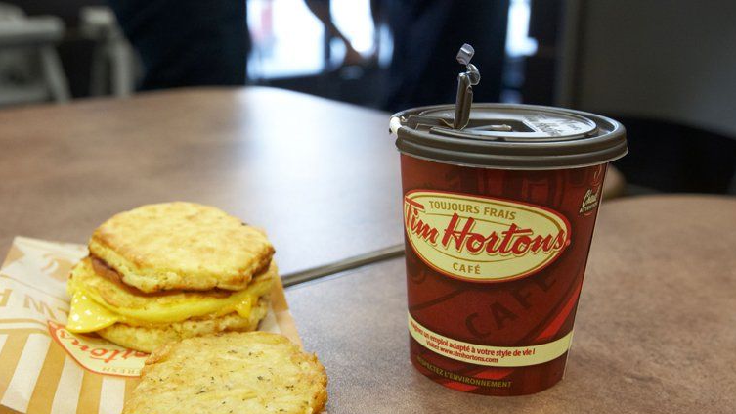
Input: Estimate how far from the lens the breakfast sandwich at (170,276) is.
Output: Approximately 41.1 cm.
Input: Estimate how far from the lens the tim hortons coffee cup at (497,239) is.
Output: Approximately 36.3 cm.
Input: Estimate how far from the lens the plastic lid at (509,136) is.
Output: Approximately 35.0 cm.
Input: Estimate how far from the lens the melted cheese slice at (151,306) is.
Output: Approximately 41.6 cm.
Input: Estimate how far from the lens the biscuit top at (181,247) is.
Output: Approximately 42.7 cm.
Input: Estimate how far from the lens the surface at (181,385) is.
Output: Approximately 37.5 cm.
